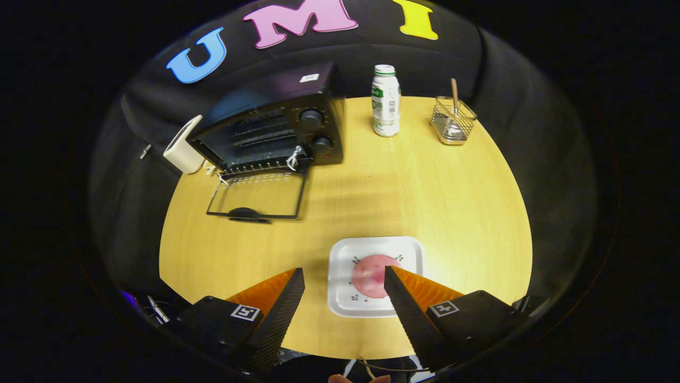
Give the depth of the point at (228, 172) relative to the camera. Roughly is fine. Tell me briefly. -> Relative to the camera, the point at (228, 172) sits at a depth of 37 cm.
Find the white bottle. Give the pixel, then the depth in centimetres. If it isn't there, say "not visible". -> (386, 101), 29 cm
